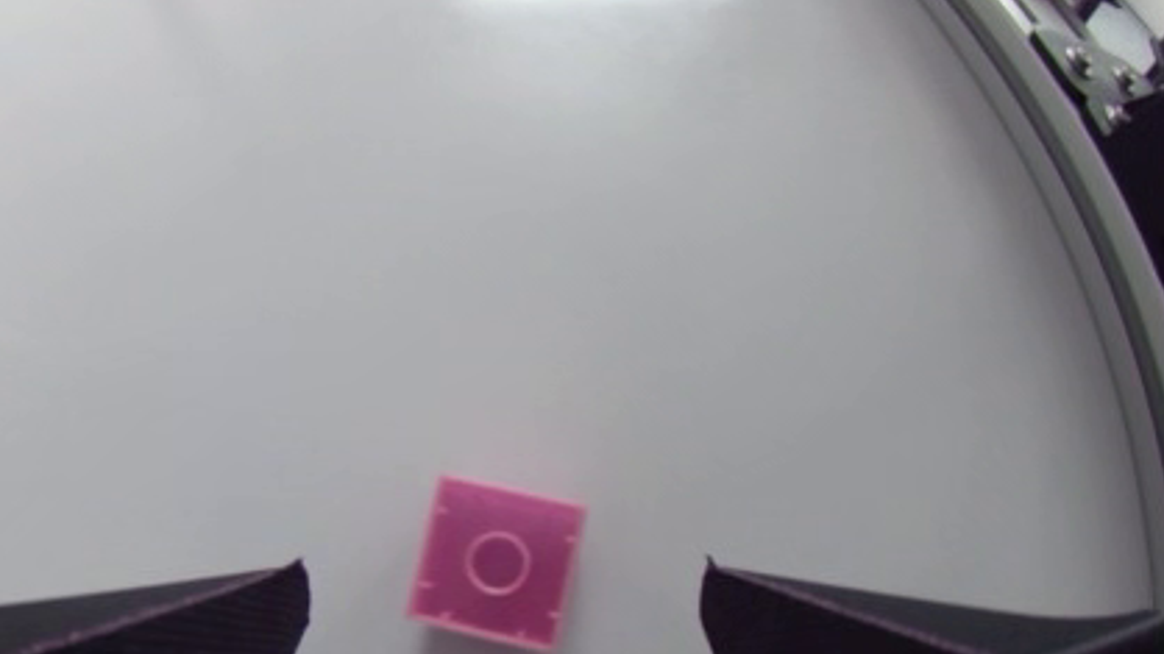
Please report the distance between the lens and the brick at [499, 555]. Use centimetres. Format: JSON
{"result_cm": 13.1}
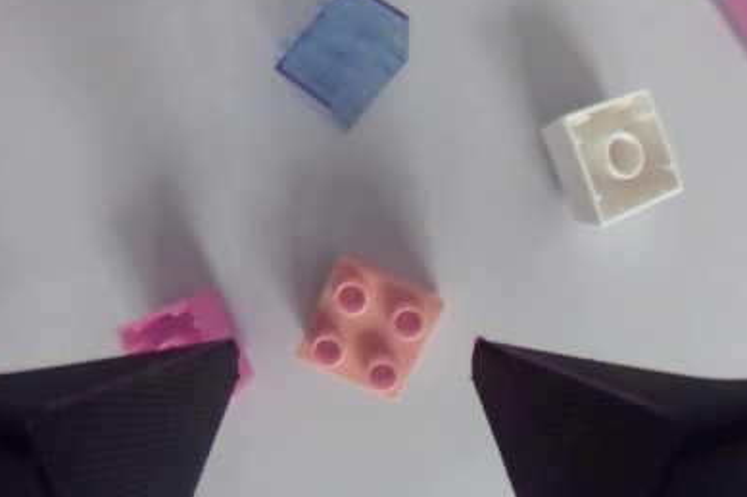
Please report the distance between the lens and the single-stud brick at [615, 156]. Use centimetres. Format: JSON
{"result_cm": 10.6}
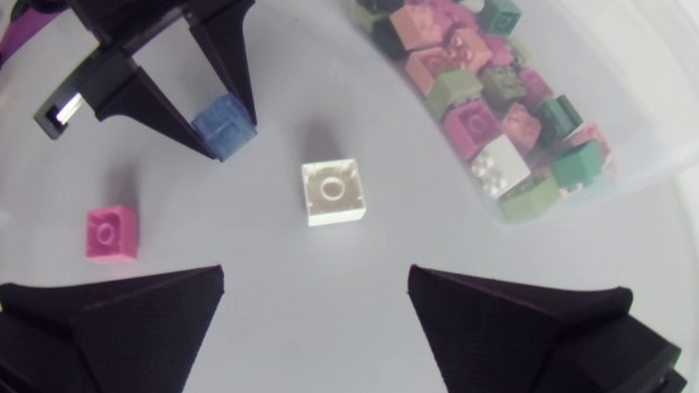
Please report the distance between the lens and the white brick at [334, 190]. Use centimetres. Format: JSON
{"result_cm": 16.7}
